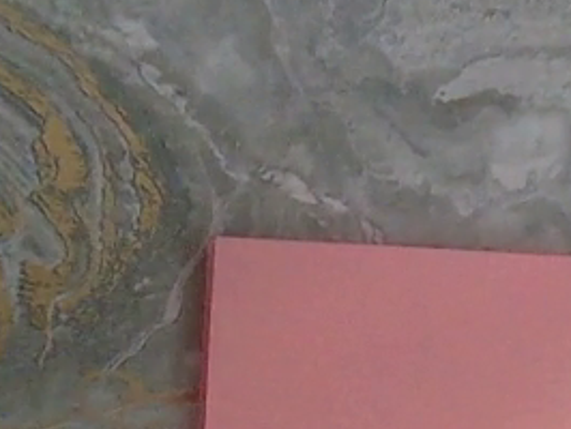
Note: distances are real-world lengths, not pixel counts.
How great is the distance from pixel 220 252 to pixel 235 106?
0.02m

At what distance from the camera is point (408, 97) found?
0.501 feet

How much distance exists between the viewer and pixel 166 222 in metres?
0.13

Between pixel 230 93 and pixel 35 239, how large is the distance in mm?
36

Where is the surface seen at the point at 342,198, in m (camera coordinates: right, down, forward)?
(0.010, -0.003, 0.147)

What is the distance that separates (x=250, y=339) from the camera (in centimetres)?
13.7

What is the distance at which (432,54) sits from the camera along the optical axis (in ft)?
0.51

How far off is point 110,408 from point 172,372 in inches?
0.42

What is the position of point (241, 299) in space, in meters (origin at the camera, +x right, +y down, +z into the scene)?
(-0.007, 0.014, 0.136)

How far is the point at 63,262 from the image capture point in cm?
12.3

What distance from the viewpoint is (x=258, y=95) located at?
0.14 meters

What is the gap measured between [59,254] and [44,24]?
0.098 feet

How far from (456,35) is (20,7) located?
0.07m

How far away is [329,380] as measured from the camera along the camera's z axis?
0.475ft

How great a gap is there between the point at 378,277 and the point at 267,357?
0.98 inches

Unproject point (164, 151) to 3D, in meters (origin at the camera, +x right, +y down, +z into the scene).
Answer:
(-0.017, -0.009, 0.130)

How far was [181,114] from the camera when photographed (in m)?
0.13

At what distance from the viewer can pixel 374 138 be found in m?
0.15
